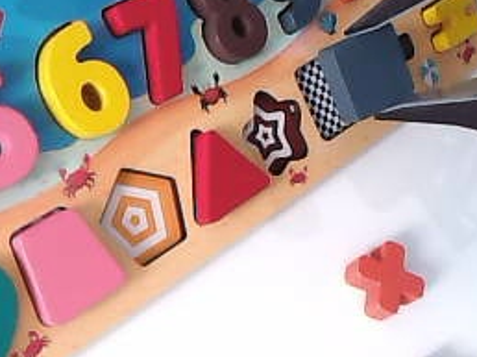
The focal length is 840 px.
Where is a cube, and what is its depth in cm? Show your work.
Pixel: (374, 73)
Opposite edges: (352, 35), (382, 109)
Size in pixels = sqrt((382 - 352)^2 + (109 - 35)^2) = 80 px
Physical size: about 3.1 cm
Distance from the camera = focal length * physical size / size in pixels = 840 * 3.1 / 80 = 32.5 cm
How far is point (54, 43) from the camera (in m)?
0.287
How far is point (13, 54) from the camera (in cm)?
28.4
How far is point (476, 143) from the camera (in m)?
0.419
